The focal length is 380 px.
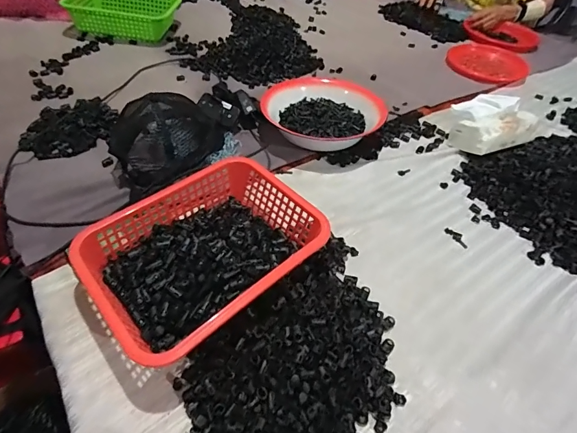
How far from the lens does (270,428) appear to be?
41.8 cm

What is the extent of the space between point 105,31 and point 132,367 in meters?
0.93

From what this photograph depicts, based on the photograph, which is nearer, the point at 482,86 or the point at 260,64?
the point at 260,64

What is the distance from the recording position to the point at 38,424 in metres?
0.73

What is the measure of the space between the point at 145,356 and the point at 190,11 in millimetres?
1142

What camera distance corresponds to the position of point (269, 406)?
1.397ft

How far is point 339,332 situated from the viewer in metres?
0.48

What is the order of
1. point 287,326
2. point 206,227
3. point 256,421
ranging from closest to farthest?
1. point 256,421
2. point 287,326
3. point 206,227

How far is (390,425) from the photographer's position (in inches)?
18.09

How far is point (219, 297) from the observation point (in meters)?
0.49

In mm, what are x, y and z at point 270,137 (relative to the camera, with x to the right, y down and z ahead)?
(-40, -165, 781)

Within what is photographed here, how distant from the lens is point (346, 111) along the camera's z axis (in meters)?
0.83

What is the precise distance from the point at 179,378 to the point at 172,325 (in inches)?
2.38

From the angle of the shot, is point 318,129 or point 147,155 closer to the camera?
point 147,155

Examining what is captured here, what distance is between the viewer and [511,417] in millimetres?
484

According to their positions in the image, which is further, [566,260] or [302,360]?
[566,260]

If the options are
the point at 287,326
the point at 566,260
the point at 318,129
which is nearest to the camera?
the point at 287,326

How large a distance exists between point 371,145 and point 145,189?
0.46 meters

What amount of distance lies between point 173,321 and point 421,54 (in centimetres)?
109.7

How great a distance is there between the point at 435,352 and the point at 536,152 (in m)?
0.50

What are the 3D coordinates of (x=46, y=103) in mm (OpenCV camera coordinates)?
(-514, -240, 762)

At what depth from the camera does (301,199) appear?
1.849 feet

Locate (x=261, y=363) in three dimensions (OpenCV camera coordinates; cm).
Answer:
(-3.3, 16.7, 45.1)
